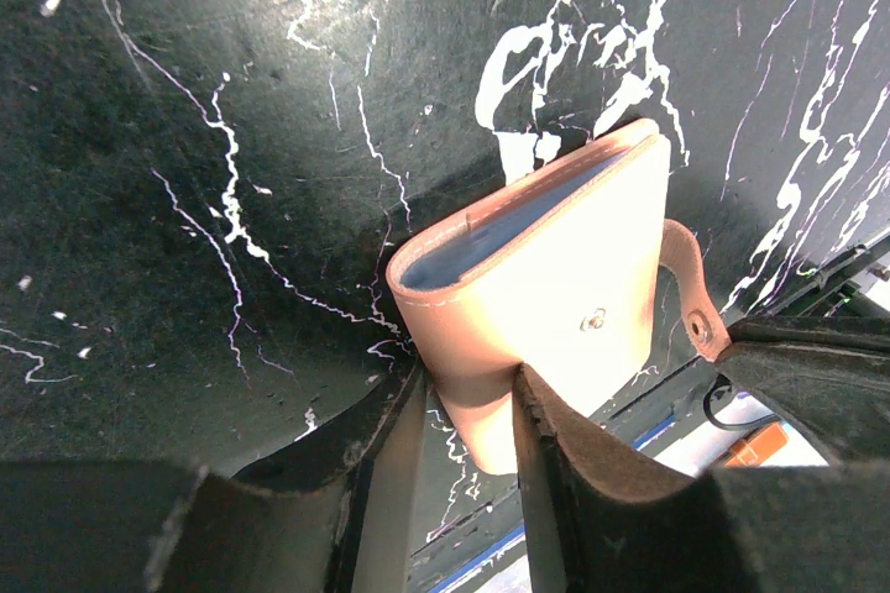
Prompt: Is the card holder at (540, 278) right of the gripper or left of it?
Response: Right

